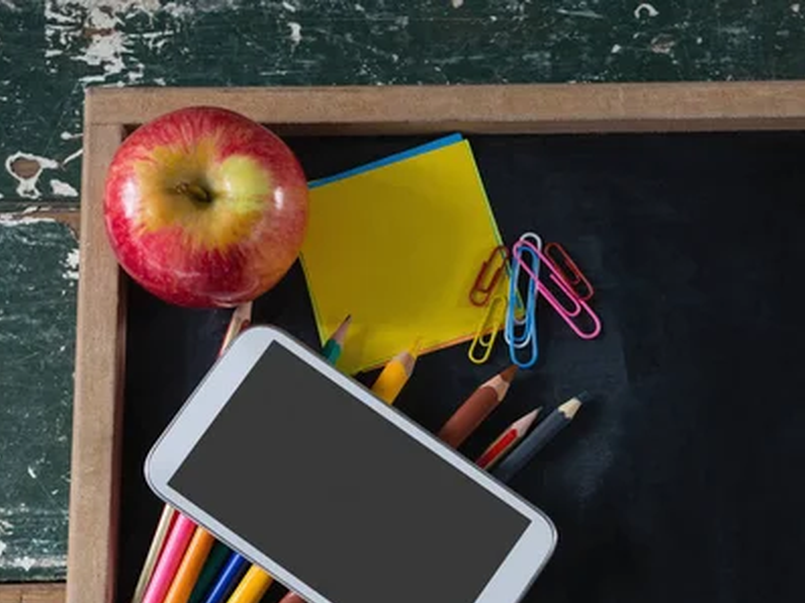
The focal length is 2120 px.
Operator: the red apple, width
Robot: 0.075m
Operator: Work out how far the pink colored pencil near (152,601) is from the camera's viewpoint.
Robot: 0.822m
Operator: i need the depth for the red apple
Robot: 0.791m
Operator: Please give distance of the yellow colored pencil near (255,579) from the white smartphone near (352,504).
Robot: 0.053m
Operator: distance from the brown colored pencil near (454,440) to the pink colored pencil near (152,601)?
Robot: 0.133m
